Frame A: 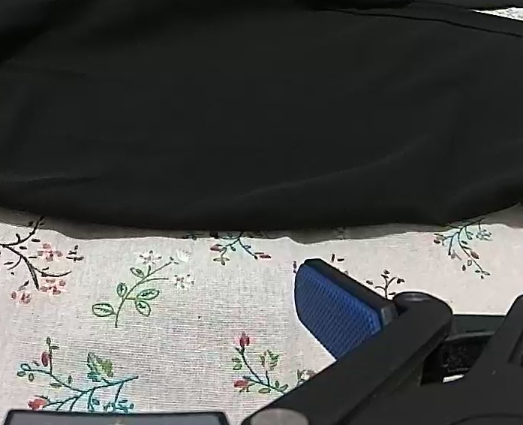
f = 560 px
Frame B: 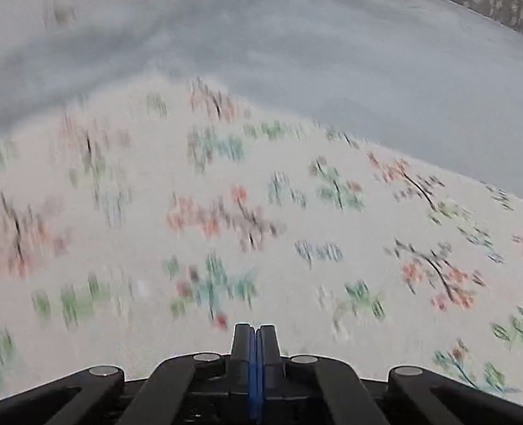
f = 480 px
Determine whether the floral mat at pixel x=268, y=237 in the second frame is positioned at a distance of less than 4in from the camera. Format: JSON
{"estimate": false}

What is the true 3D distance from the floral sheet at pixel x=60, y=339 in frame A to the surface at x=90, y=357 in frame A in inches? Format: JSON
{"estimate_in": 0.5}

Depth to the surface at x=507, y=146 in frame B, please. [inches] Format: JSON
{"estimate_in": 15.5}

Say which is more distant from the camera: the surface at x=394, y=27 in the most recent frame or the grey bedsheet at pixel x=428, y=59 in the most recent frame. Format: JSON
{"estimate": "surface at x=394, y=27 in the most recent frame"}

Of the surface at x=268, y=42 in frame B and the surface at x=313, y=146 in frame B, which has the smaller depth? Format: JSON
{"estimate": "surface at x=313, y=146 in frame B"}

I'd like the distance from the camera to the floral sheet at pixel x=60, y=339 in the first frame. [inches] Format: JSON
{"estimate_in": 7.9}

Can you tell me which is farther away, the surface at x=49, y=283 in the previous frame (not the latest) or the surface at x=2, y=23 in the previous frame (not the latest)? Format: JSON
{"estimate": "surface at x=2, y=23 in the previous frame (not the latest)"}

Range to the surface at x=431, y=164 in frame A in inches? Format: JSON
{"estimate_in": 12.0}

